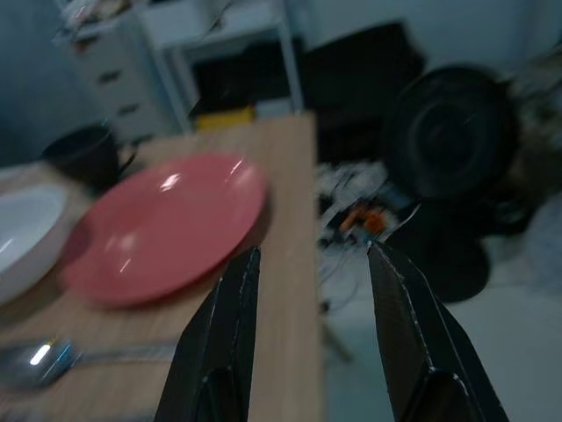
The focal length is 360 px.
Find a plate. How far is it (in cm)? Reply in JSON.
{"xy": [154, 228], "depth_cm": 39.4}
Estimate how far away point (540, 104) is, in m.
1.012
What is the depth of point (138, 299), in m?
0.302
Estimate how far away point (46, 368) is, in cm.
27.7
